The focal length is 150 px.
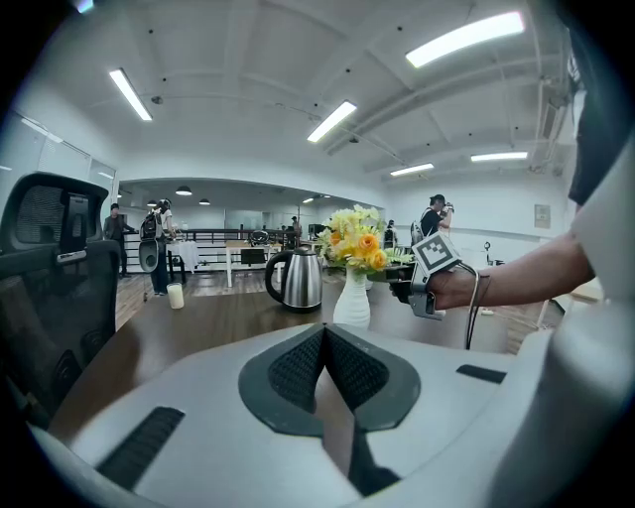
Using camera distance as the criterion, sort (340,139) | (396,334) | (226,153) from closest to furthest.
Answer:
(396,334) → (226,153) → (340,139)

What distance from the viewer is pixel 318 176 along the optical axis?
381.9 centimetres

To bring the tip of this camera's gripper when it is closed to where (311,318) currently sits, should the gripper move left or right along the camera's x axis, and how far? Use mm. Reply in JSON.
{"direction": "left", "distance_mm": 40}

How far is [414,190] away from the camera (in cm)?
433.7

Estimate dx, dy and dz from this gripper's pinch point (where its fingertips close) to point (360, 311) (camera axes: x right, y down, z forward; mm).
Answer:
(93, 94, 252)

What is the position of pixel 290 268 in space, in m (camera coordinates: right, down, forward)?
(-0.105, 0.052, 0.507)

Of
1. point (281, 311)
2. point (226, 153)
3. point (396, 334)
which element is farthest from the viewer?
point (226, 153)

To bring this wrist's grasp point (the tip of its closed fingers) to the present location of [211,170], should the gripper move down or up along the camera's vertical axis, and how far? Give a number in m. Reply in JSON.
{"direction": "up", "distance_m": 1.838}

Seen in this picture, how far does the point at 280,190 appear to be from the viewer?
16.299 feet

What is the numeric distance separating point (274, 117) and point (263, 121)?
29.5cm

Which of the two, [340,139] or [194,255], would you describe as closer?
[194,255]

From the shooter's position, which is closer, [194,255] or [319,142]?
[194,255]

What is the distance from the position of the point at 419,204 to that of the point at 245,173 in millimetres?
5061

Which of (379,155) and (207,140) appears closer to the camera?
(207,140)

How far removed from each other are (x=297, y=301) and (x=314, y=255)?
0.553 ft

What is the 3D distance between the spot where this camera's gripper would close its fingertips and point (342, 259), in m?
0.226

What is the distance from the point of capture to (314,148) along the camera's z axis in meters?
3.565

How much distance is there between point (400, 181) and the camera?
15.173 ft

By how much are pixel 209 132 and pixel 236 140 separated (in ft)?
2.113

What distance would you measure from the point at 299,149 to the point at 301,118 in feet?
2.921

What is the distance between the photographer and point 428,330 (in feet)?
1.293

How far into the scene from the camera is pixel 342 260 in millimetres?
331

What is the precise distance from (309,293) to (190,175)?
3735 millimetres

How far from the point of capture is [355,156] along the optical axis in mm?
3910

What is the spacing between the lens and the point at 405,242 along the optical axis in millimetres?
4798

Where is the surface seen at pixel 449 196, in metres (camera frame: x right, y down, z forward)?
(3.776, -1.648, 3.453)

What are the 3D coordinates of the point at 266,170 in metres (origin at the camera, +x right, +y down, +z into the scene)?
(-1.274, -1.947, 3.149)
